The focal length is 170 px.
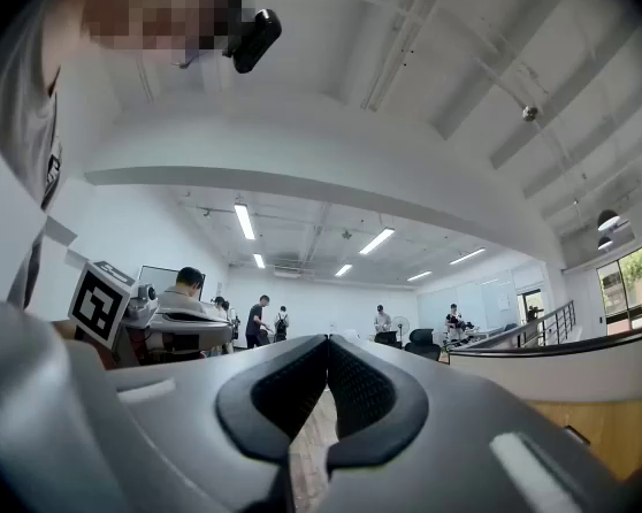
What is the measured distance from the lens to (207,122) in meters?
1.16

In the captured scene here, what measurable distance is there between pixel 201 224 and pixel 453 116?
547.8 centimetres

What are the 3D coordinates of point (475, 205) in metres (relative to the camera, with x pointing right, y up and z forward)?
(1.813, 0.600, 1.557)

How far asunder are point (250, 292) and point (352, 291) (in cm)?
379.8

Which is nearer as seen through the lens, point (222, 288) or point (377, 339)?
point (377, 339)

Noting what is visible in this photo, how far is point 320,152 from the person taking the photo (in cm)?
124.5

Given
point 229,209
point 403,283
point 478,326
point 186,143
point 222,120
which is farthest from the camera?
point 403,283

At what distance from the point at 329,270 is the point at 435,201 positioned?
5165mm

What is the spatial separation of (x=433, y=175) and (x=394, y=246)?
413.6cm

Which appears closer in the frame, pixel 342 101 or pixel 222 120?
pixel 222 120

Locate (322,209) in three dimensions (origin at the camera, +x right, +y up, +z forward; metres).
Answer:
(0.031, 0.997, 3.621)

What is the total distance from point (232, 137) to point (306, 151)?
60.8 cm

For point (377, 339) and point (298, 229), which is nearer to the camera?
point (377, 339)

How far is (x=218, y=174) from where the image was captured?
3.527ft

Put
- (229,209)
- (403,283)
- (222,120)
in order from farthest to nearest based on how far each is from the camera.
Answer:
(403,283) > (229,209) > (222,120)

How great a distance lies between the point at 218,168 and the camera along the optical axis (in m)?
1.03

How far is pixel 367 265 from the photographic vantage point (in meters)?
6.51

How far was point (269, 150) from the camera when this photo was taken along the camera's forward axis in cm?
115.6

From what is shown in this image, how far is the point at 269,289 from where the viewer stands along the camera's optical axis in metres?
6.13

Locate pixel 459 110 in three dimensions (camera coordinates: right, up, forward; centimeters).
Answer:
(180.3, 192.9, 145.4)

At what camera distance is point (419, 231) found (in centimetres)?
456.5

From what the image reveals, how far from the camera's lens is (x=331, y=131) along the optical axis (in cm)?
137.1

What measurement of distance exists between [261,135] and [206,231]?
4038mm
